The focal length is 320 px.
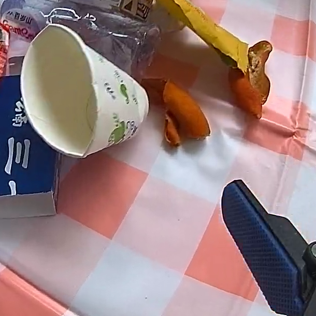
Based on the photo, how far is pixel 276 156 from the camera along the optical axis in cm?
24.5

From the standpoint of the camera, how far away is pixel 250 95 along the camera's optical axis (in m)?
0.247

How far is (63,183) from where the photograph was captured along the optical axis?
0.234 metres

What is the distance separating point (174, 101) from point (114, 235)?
0.355 feet

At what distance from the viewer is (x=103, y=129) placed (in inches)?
6.90

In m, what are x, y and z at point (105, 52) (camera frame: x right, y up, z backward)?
(-0.040, 0.081, -0.235)

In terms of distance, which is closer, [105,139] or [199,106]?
[105,139]

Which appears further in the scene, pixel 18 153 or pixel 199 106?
pixel 199 106

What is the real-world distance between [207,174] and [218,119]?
0.048 meters

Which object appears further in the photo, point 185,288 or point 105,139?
point 185,288

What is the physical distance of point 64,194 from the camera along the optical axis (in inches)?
9.07

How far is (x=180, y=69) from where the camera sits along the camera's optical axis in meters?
0.280

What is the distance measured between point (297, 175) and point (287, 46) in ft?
0.447

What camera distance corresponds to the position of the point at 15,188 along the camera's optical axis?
0.189m

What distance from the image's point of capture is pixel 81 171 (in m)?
0.239

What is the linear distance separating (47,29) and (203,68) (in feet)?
0.499

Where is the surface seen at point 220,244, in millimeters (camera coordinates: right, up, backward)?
(45, -61, -218)
